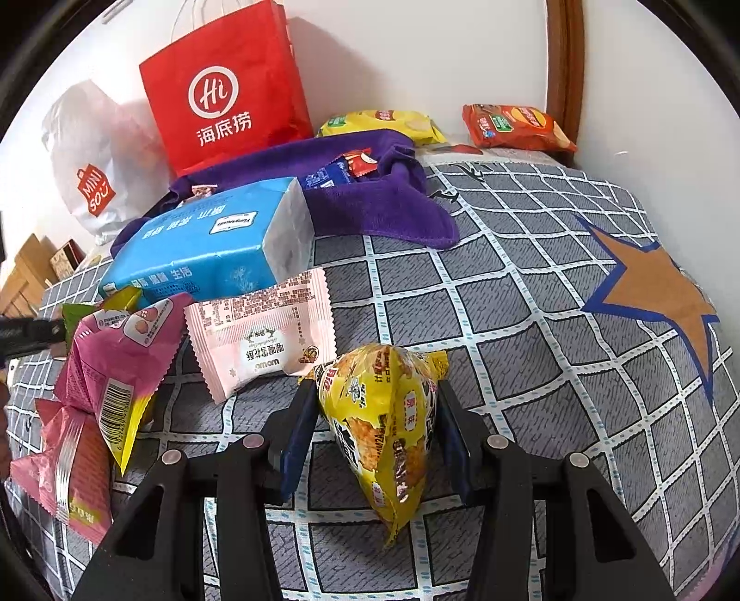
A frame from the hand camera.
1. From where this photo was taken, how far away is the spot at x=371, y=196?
190 mm
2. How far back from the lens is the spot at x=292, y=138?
335 mm
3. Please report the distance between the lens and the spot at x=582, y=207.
218 mm
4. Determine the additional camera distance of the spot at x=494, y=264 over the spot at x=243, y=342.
42 mm
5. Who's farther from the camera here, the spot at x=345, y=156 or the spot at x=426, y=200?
the spot at x=345, y=156
